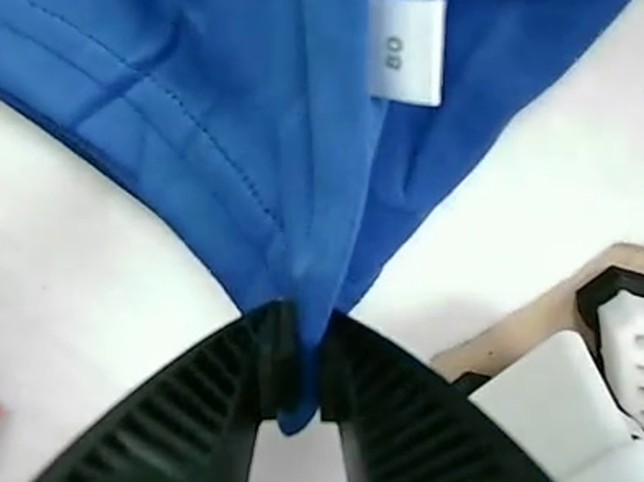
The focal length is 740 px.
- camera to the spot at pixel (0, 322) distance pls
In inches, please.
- approx. 8.9 inches
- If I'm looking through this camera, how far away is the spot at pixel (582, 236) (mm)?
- approx. 209 millimeters
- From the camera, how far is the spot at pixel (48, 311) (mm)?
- approx. 223 millimeters
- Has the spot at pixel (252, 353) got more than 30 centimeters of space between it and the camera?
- no
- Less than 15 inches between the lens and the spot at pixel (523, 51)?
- yes
